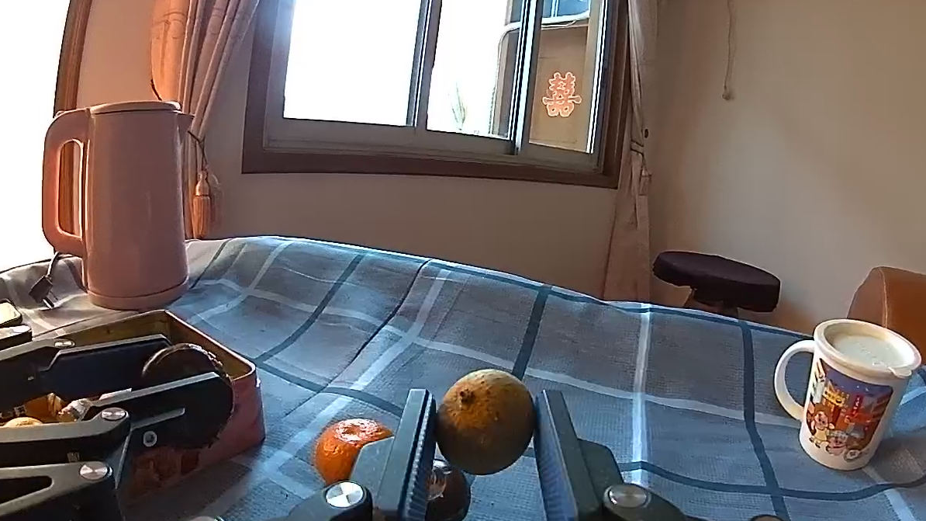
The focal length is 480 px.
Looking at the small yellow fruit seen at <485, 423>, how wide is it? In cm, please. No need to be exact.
2 cm.
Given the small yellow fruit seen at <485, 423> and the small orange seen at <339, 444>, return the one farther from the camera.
The small orange.
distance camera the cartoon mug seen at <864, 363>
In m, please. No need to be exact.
0.25 m.
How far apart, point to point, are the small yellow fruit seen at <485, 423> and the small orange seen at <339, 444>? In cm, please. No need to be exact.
15 cm.
